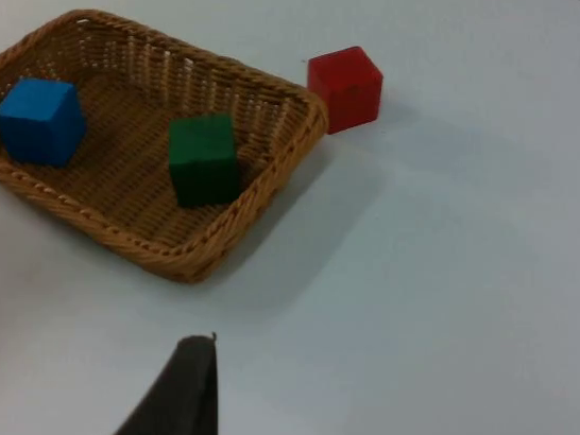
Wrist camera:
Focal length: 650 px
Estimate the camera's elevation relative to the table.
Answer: ~38.8 centimetres
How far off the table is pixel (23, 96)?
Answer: ~6.1 centimetres
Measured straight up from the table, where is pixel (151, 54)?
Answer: ~5.1 centimetres
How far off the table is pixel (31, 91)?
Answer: ~6.1 centimetres
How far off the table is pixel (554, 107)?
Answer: ~0.0 centimetres
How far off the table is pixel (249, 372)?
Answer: ~0.0 centimetres
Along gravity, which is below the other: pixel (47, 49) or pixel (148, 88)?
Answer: Pixel (148, 88)
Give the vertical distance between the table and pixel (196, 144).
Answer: ~6.3 centimetres
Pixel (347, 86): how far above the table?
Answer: ~4.8 centimetres
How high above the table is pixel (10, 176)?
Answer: ~6.1 centimetres
